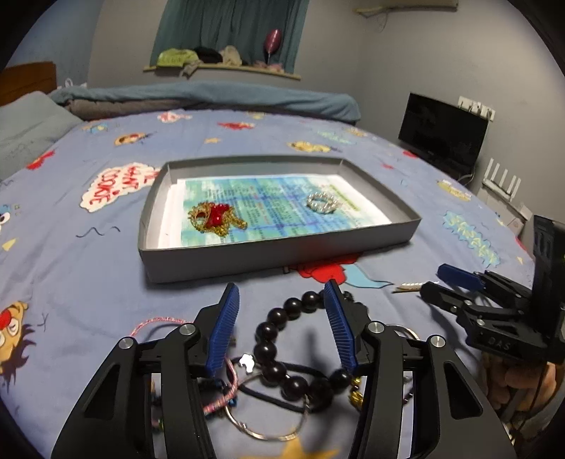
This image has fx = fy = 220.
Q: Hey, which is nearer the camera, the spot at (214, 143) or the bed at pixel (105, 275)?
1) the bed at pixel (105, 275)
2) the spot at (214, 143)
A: 1
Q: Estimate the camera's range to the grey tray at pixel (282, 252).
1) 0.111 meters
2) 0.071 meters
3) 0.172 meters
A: 3
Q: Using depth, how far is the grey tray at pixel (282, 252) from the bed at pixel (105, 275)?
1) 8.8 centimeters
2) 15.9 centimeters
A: 2
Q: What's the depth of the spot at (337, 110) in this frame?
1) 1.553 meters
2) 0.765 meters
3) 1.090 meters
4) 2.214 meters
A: 3
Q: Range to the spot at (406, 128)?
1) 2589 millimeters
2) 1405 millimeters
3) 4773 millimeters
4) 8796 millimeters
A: 2
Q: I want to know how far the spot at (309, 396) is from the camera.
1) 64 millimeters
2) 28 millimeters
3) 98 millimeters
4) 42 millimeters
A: 3
